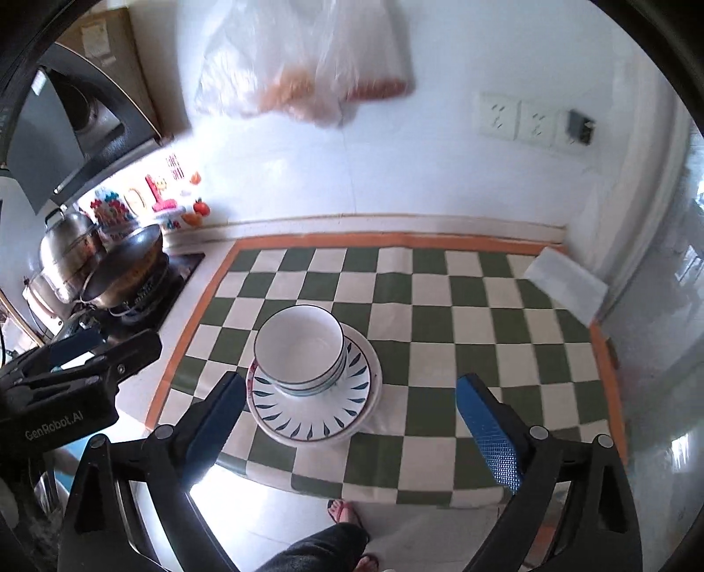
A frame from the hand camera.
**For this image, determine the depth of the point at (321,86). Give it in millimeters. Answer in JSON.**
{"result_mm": 339}

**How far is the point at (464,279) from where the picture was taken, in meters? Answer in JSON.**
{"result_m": 0.52}

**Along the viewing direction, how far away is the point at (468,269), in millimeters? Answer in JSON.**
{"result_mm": 534}

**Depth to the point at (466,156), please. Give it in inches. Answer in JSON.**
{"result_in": 19}

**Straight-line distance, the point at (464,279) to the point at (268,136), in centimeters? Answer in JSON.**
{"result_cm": 52}

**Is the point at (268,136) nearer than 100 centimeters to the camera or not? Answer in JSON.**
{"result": true}

